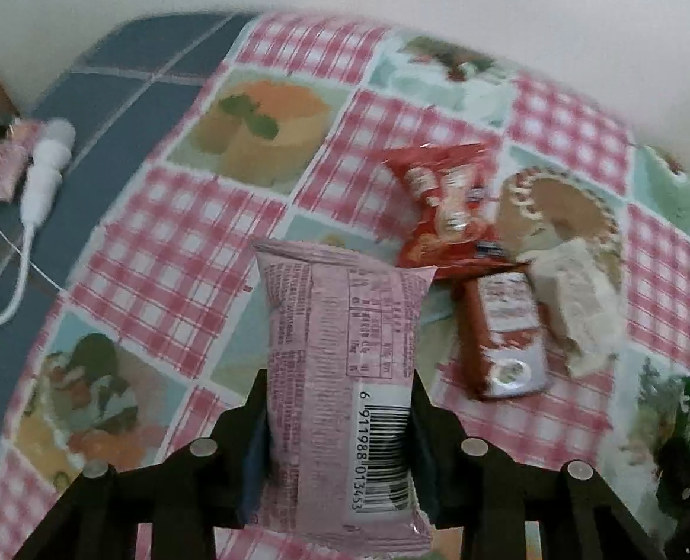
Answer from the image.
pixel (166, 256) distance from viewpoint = 217 mm
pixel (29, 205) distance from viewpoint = 212 mm
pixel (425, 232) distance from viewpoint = 194 mm
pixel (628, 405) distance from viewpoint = 178 mm
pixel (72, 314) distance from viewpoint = 199 mm
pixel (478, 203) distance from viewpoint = 217 mm
